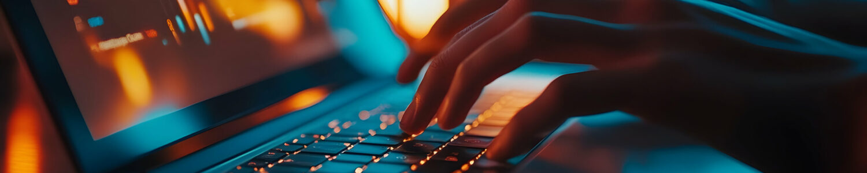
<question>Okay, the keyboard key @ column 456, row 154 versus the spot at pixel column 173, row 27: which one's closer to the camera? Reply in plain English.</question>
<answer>It's the keyboard key @ column 456, row 154.</answer>
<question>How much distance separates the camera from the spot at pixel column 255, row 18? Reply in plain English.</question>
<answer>It's 29.3 centimetres away.</answer>
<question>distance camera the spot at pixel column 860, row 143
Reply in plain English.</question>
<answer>Looks like 19.4 centimetres.</answer>
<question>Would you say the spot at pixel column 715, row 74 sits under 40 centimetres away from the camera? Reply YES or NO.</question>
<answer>YES</answer>
